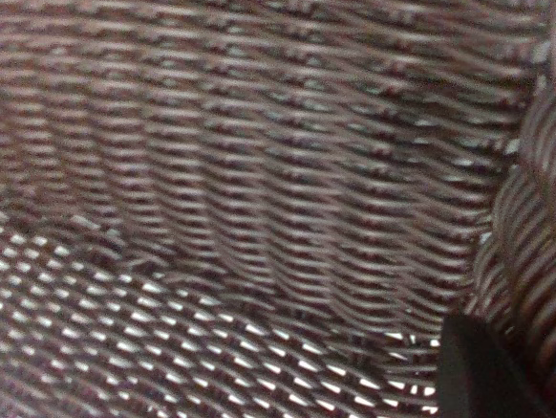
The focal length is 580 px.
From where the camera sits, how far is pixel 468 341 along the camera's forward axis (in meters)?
0.112

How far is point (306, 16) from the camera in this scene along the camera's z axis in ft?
0.532

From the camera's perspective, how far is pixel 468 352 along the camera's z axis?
0.108 m

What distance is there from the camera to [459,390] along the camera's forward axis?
10.3 cm

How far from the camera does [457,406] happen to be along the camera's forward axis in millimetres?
105

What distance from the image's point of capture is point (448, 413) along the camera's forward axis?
113mm

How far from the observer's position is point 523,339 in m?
0.114

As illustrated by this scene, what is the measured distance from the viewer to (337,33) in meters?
0.161
